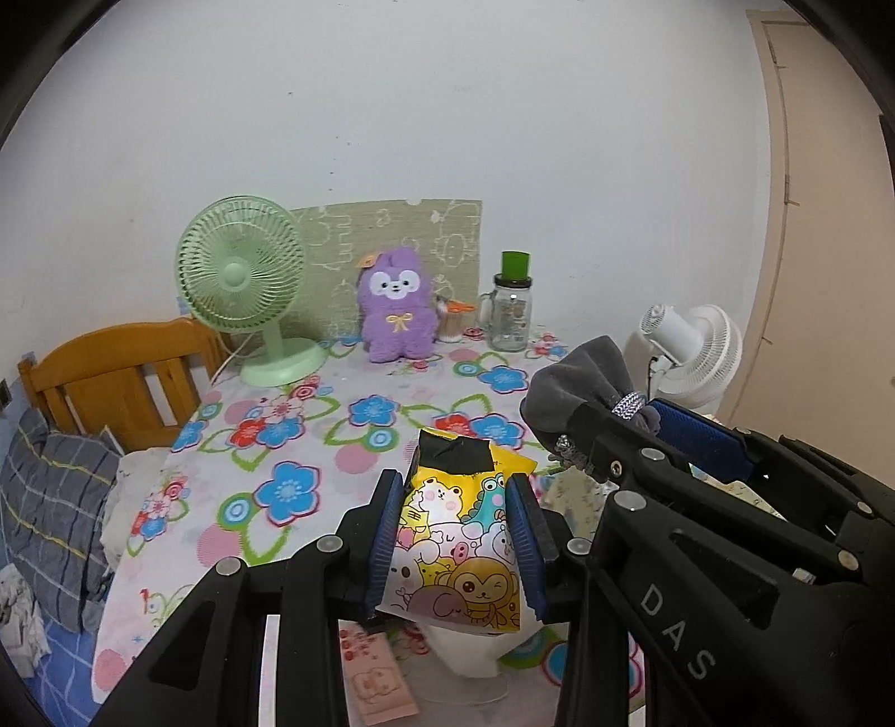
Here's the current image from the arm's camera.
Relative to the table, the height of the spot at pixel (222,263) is 22.9 centimetres.
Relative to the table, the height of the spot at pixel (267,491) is 0.0 centimetres.
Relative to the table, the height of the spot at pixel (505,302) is 9.7 centimetres.
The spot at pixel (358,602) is 21.1 centimetres above the table.
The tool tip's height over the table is 18.4 centimetres.
